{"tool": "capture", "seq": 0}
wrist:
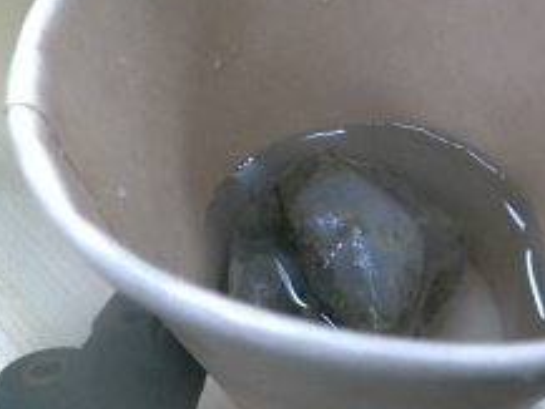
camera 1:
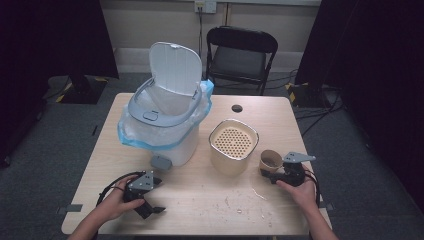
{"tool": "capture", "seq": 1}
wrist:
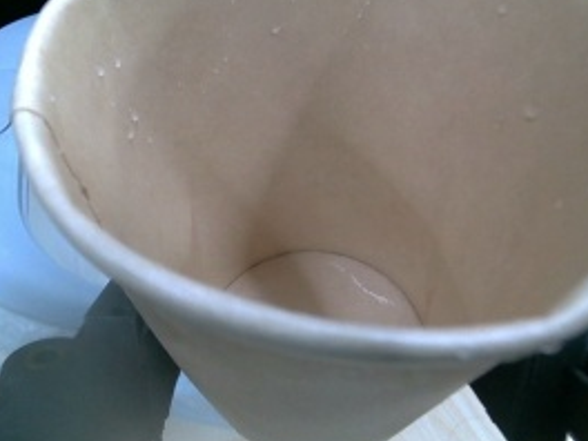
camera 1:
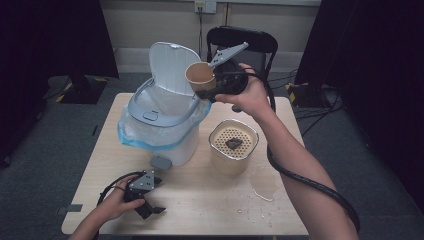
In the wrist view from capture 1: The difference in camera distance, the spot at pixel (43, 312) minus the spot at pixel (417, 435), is -0.254 m.
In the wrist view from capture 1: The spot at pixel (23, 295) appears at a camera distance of 0.148 m.
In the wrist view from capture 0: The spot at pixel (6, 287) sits 0.142 m from the camera.
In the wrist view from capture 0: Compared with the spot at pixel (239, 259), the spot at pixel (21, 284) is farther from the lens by 0.049 m.
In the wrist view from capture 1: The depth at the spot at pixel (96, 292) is 0.151 m.
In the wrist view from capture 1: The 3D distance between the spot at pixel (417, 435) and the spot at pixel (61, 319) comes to 0.343 m.
